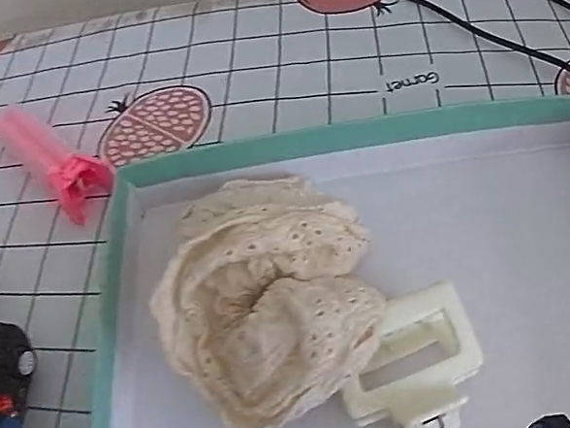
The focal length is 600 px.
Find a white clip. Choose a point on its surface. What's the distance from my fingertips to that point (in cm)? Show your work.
Where the fingertips would meet: pixel (271, 405), depth ≈ 12.9 cm
White clip: pixel (421, 404), depth ≈ 19.2 cm
Ahead = object depth − fingertip depth = 19.2 − 12.9 = 6.3 cm
Right of the fingertips ≈ 5.1 cm
Down from the fingertips ≈ 1.9 cm
Straight-line distance = √(ahead² + right² + down²) = √(6.3² + 5.1² + 1.9²) = 8.3 cm
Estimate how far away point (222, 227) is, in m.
0.209
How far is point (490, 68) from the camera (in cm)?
30.6
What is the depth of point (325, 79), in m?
0.325
